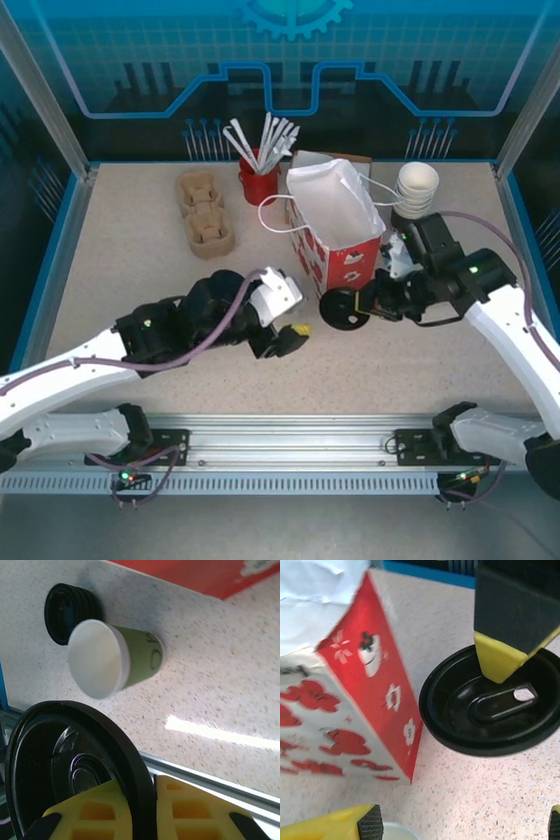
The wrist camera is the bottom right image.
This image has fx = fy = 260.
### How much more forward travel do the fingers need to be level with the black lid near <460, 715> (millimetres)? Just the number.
90

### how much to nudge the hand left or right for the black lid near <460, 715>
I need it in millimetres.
3 left

